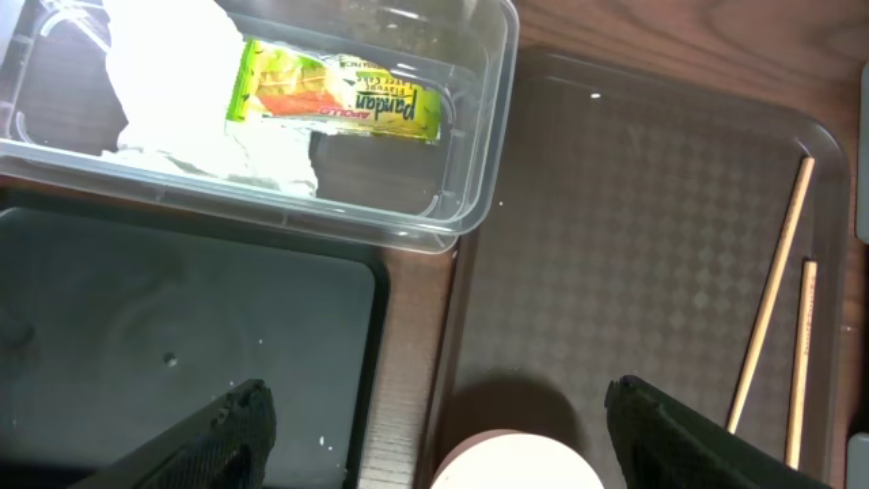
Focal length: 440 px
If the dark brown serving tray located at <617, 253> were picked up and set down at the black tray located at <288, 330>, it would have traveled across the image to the left.
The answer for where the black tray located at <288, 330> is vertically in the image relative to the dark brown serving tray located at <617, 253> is down.
